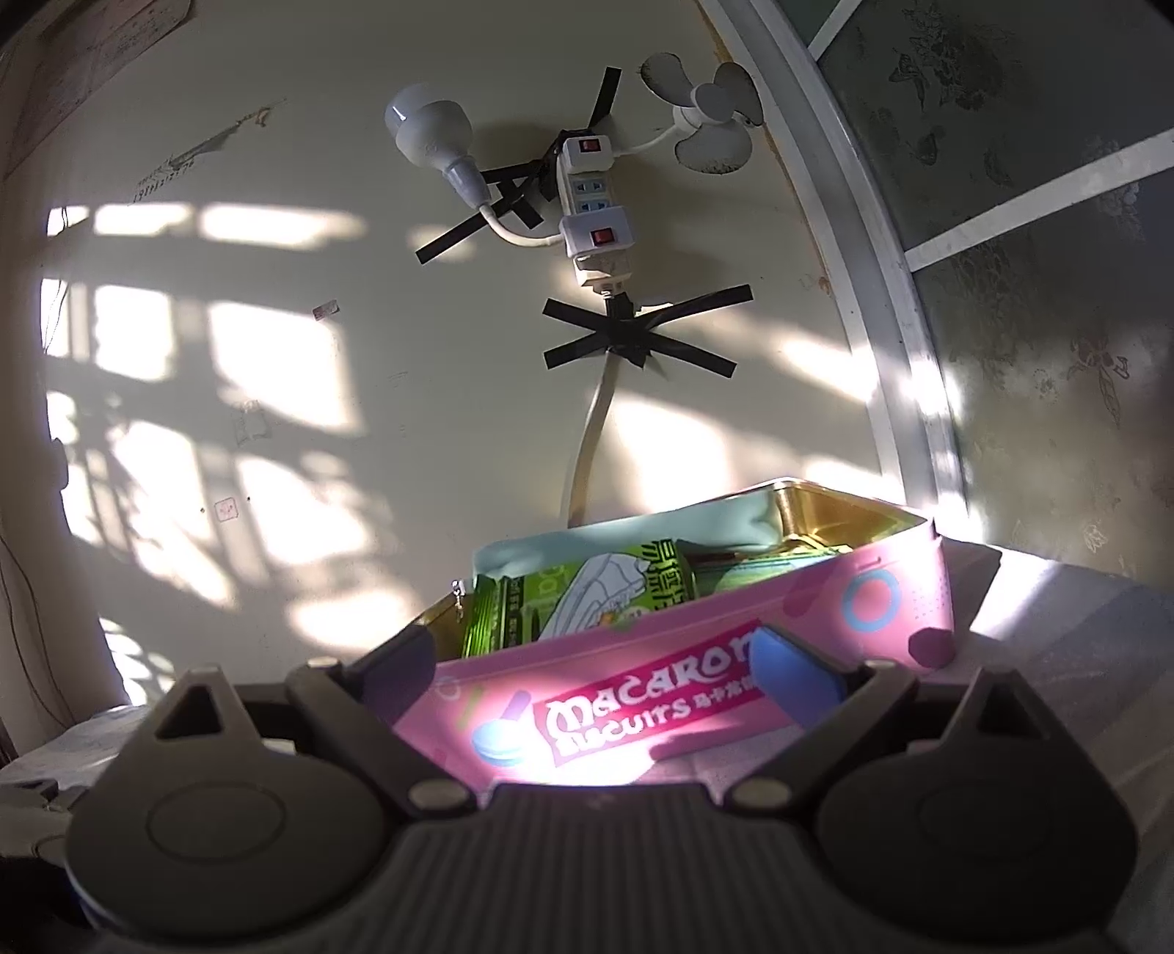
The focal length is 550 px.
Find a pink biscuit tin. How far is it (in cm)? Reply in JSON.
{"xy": [593, 707], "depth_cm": 22.8}
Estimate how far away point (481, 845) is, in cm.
4.7
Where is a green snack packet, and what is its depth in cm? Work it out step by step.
Location: (617, 588)
Opposite edges: (471, 617), (690, 571)
Size in the image = sqrt((690 - 471)^2 + (617 - 571)^2) = 224 px
Physical size: about 13.2 cm
Distance from the camera = focal length * physical size / size in the image = 550 * 13.2 / 224 = 32.4 cm
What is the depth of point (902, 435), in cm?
53.8
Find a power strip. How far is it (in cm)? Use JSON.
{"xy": [596, 230], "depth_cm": 47.3}
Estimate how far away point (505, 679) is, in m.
0.23
